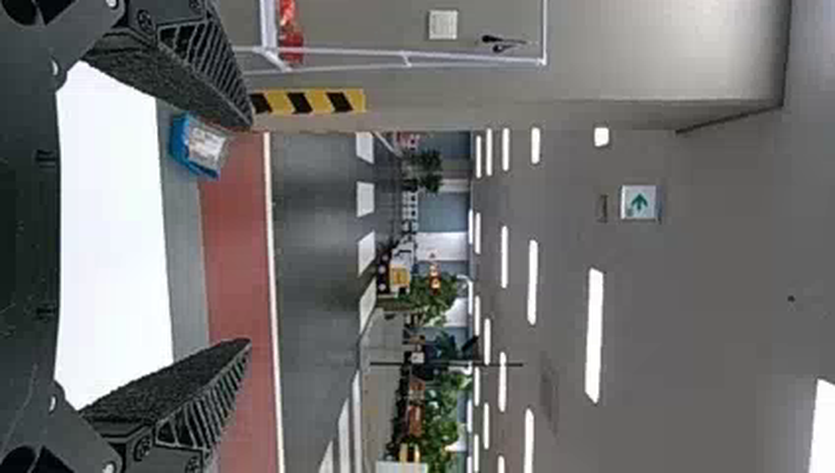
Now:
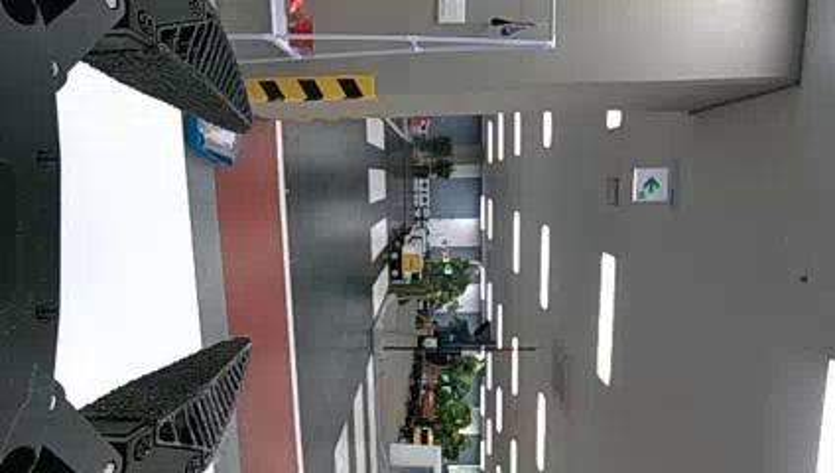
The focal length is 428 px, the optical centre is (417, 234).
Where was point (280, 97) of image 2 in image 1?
[268, 110]
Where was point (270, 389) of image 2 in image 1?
[253, 408]
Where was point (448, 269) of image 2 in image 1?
[435, 283]
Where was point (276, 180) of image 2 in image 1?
[263, 192]
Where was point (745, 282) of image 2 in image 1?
[733, 301]
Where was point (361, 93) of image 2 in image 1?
[351, 107]
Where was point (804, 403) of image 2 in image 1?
[793, 423]
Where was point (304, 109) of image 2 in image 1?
[292, 122]
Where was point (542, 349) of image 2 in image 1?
[530, 365]
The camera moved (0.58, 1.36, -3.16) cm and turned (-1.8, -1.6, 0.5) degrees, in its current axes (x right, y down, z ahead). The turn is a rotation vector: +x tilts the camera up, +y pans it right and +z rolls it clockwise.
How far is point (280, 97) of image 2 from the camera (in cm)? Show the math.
In image 1: (268, 110)
Lens distortion: small
Without the rotation = (268, 110) rotated by (1.8, 1.6, -0.5) degrees = (279, 98)
Shift in x = 279 - 280 = -1 px, too small to triangulate
Depth by eye ≈ 206.0 cm
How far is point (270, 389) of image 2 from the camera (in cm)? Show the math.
In image 1: (253, 408)
Lens distortion: small
Without the rotation = (253, 408) rotated by (1.8, 1.6, -0.5) degrees = (270, 392)
Shift in y = 392 - 389 = 3 px, too small to triangulate
Depth by eye ≈ 277.1 cm
